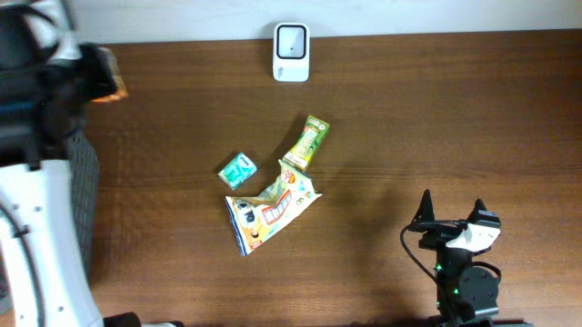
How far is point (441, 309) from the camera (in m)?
0.685
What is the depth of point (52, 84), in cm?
45.6
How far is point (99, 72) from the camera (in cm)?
53.0
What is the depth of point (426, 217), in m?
0.703
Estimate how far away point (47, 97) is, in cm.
40.3
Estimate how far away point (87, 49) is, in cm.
51.6
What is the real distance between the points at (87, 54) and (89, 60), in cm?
0.7
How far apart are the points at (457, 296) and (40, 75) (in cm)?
61.6
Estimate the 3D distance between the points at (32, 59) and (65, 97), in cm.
5.6
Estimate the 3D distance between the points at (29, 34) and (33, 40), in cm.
0.7
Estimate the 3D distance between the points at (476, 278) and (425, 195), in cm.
18.7
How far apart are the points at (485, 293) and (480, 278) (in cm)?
2.2
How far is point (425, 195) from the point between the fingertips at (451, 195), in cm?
5.4
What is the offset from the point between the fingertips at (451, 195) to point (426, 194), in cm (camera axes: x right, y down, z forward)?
-5.1, -0.3, -1.9
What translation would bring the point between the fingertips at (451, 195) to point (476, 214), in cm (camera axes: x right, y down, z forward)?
4.4, 3.5, -0.3
